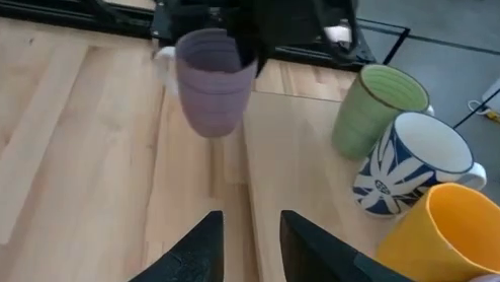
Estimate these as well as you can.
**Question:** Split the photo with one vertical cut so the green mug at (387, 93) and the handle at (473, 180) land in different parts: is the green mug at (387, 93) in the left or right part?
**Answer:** Left.

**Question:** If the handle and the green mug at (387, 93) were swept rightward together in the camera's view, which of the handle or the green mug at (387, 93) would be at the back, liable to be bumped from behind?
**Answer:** The green mug.

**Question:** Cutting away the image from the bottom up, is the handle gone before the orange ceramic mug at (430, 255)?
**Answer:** No.

